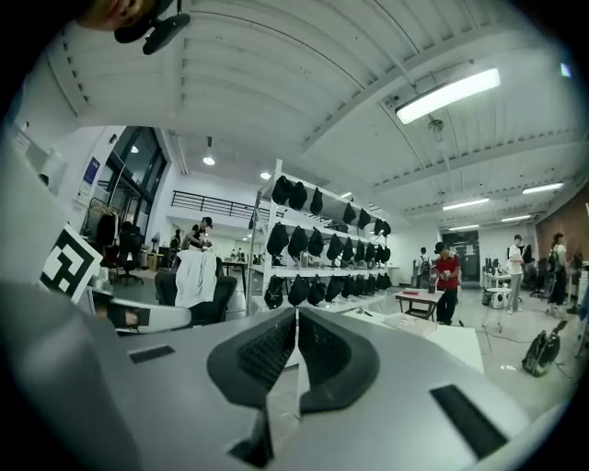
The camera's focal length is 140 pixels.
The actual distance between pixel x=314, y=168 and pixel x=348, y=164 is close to 67 centimeters.
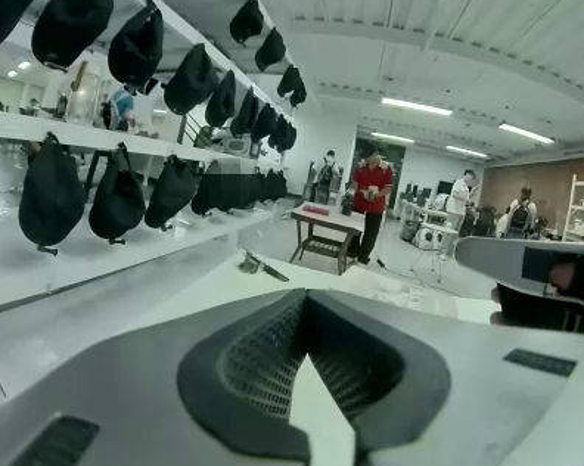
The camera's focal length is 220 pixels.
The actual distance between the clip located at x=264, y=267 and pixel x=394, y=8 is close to 271 centimeters.
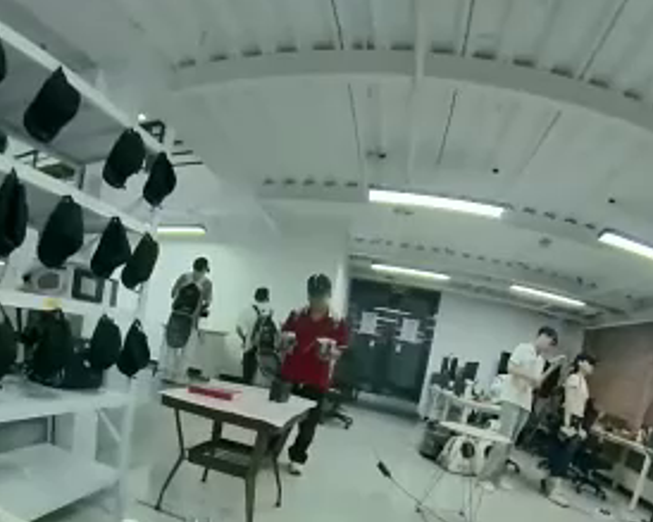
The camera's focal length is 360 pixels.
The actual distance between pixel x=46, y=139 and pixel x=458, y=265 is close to 507 centimeters.
